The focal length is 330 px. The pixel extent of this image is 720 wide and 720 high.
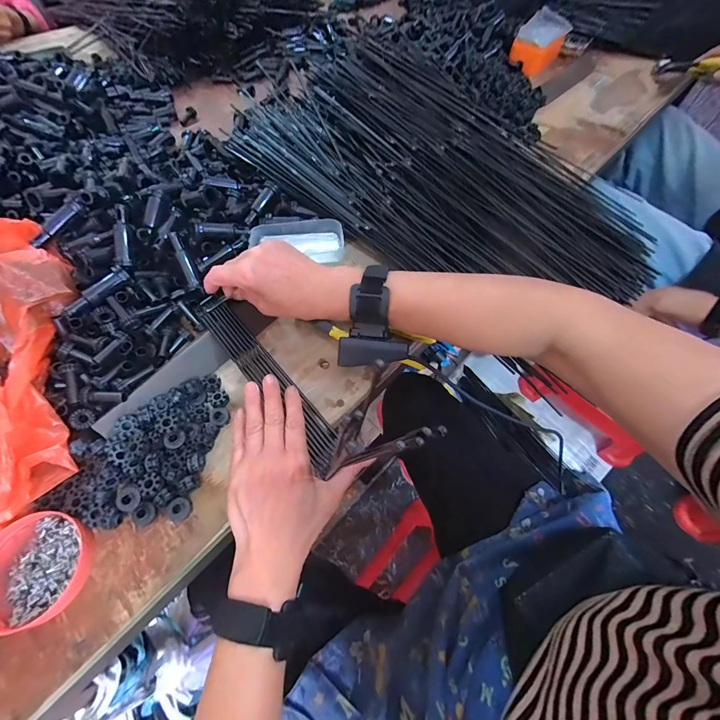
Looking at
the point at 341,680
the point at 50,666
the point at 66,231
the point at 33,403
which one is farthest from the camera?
the point at 66,231

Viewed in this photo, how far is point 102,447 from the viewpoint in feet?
1.025

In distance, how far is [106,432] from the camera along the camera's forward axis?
1.039 ft

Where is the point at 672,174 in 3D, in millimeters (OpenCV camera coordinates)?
(752, -447, 805)

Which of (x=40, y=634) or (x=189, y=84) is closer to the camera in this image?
(x=40, y=634)

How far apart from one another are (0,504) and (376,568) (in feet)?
2.958

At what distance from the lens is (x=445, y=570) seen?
43.4cm

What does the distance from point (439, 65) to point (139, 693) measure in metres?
1.033

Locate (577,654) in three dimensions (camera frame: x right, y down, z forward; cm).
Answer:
(15.1, 20.4, 23.1)

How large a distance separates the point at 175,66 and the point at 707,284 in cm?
114.5

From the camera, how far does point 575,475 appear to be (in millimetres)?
452

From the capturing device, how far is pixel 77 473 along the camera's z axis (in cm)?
30.3

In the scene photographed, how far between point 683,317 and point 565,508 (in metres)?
0.409

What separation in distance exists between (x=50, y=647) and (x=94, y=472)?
0.126 meters

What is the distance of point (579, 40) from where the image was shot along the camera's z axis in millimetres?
762

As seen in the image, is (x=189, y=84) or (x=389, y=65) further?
(x=189, y=84)

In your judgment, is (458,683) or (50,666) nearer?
(50,666)

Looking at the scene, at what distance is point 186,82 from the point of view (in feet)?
2.244

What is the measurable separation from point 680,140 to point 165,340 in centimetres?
116.6

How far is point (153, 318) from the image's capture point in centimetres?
36.8

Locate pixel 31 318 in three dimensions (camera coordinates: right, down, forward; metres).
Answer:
(-0.307, -0.039, 0.312)

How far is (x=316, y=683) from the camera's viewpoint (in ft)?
1.059

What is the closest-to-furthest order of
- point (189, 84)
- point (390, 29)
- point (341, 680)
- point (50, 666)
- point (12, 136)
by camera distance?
point (50, 666)
point (341, 680)
point (12, 136)
point (189, 84)
point (390, 29)
